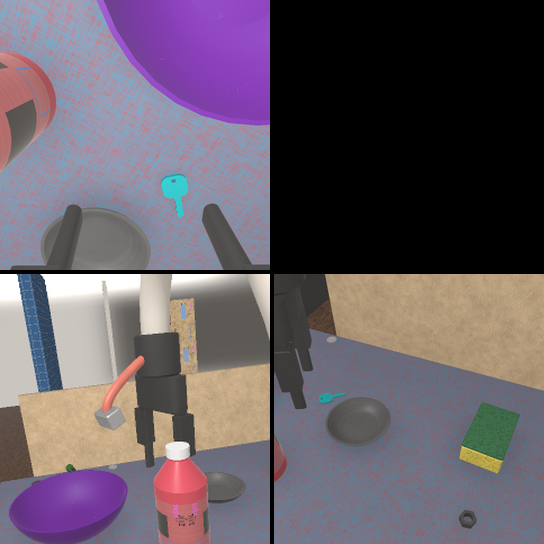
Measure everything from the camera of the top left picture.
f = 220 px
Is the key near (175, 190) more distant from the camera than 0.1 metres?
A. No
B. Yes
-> B.
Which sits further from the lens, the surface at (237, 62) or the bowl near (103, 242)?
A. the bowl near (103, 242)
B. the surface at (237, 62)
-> A.
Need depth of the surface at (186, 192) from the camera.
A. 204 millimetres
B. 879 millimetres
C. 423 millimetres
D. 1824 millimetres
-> A.
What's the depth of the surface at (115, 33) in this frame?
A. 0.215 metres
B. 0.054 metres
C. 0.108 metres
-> C.
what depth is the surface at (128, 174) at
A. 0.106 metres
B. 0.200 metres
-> B.
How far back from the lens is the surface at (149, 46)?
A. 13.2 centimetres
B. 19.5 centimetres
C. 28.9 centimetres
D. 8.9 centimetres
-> A.
